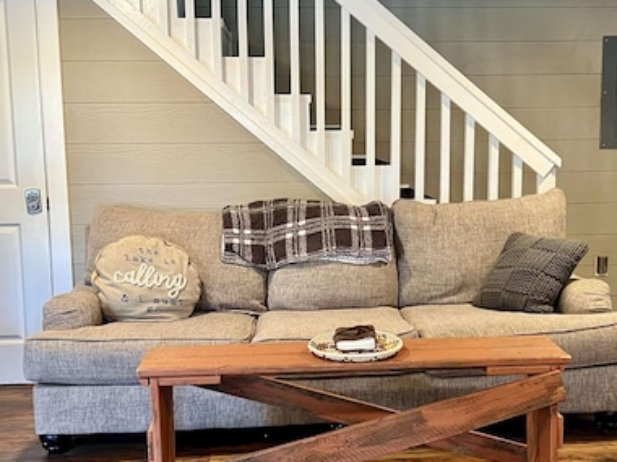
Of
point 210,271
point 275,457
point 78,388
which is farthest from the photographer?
point 210,271

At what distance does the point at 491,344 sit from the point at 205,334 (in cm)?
113

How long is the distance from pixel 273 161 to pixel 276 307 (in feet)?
2.59

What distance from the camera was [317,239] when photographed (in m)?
3.68

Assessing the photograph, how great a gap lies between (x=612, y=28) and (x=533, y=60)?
0.50m

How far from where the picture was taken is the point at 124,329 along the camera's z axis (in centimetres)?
323

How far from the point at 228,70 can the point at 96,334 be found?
4.90ft

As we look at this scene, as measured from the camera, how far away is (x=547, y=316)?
10.7 feet

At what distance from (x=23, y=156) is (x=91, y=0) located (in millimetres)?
816

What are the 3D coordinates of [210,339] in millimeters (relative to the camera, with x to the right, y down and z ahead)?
(-377, 420, 3157)

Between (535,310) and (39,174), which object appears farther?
(39,174)

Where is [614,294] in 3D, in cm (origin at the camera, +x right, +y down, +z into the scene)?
(188, 39, 490)

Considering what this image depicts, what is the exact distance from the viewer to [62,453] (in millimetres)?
3185

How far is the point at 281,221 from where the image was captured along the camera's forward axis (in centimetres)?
375

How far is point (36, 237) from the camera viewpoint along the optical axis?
4066 mm

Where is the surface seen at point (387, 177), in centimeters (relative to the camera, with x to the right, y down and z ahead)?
(39, -27, 404)

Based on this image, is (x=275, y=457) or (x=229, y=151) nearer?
(x=275, y=457)

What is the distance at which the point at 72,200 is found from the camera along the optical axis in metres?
4.07

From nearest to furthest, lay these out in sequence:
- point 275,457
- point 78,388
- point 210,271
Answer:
1. point 275,457
2. point 78,388
3. point 210,271

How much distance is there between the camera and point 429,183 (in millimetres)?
4770

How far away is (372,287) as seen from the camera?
3626mm

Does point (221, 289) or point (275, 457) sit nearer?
point (275, 457)

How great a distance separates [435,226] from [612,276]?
171cm
